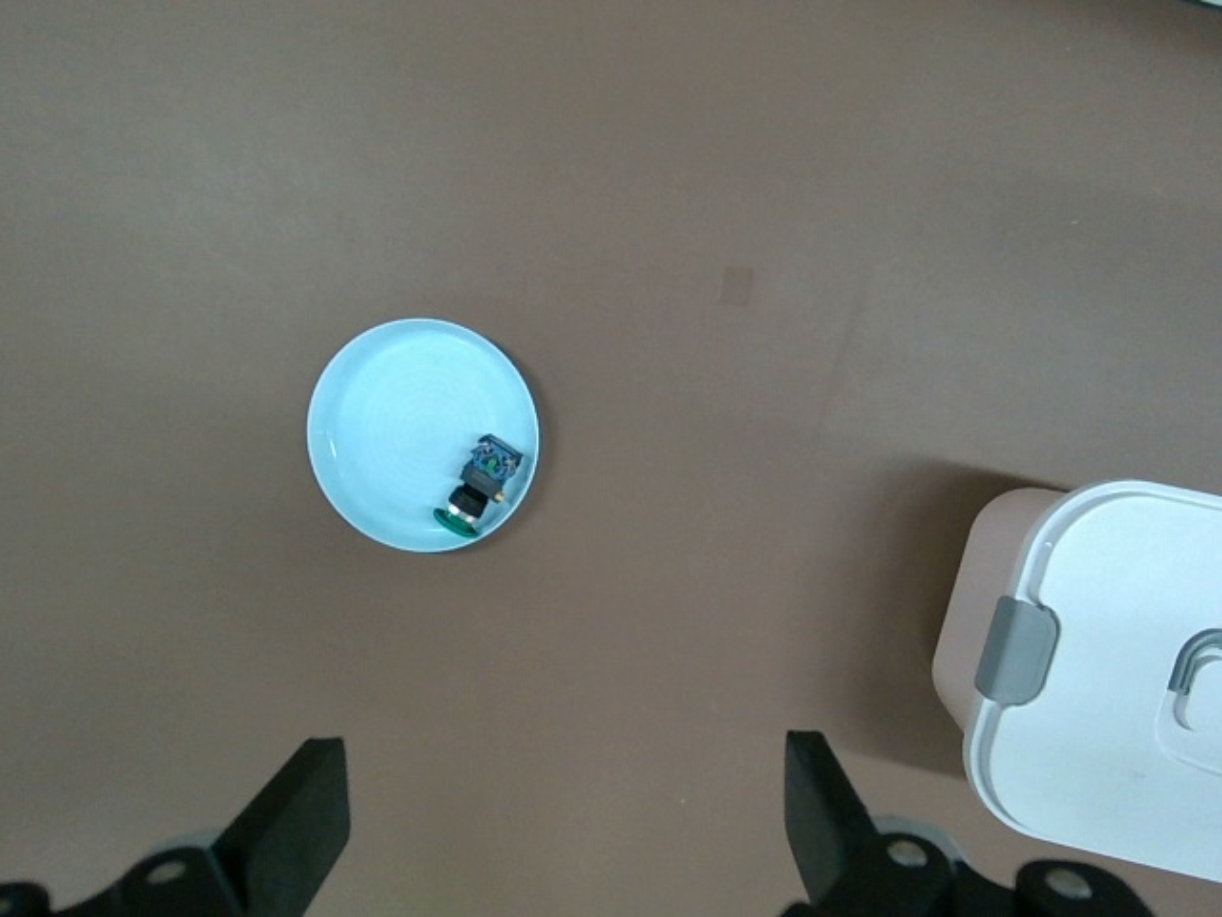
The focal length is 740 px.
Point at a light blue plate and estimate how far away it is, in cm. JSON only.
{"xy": [413, 390], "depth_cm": 59.3}
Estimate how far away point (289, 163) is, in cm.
57.8
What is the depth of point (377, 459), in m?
0.600
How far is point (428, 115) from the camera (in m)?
0.570
